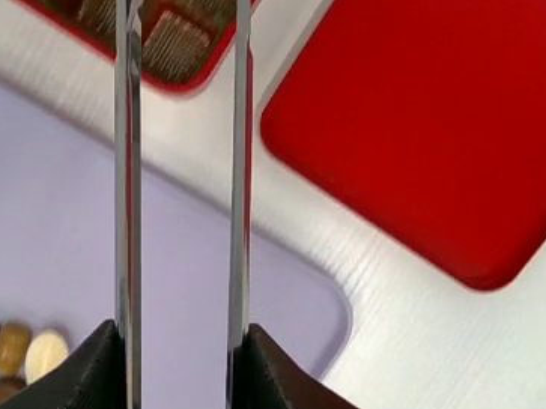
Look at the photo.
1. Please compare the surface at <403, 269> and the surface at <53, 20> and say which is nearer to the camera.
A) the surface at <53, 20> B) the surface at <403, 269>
A
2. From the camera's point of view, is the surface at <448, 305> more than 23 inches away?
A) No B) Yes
A
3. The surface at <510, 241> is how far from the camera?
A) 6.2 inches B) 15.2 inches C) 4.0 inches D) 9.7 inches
B
